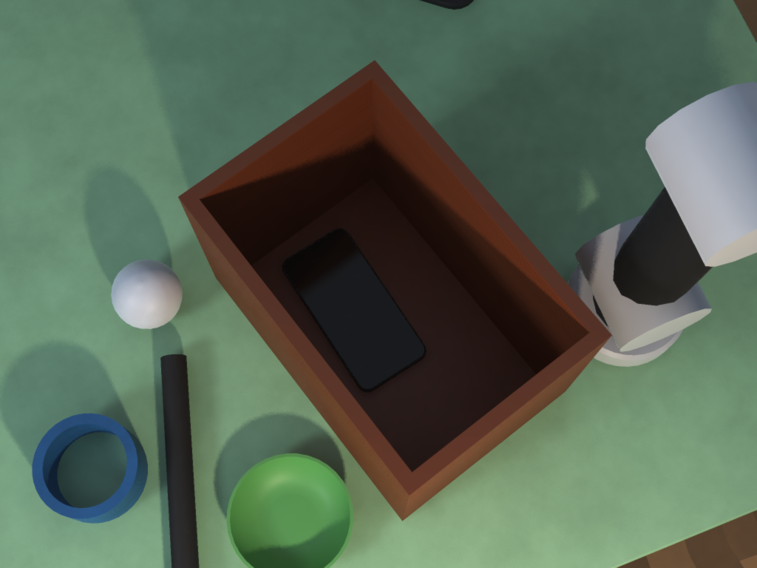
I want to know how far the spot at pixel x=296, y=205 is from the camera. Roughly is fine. Around 105 cm.
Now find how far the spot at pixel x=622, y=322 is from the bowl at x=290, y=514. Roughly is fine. Best guess: 35 cm.
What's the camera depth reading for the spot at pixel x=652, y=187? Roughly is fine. Close to 113 cm.
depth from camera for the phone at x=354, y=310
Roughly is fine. The phone at x=354, y=310 sits about 108 cm away.
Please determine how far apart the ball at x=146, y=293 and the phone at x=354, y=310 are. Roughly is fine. Around 20 cm, point to point.
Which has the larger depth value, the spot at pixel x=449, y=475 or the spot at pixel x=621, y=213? That would be the spot at pixel x=621, y=213.
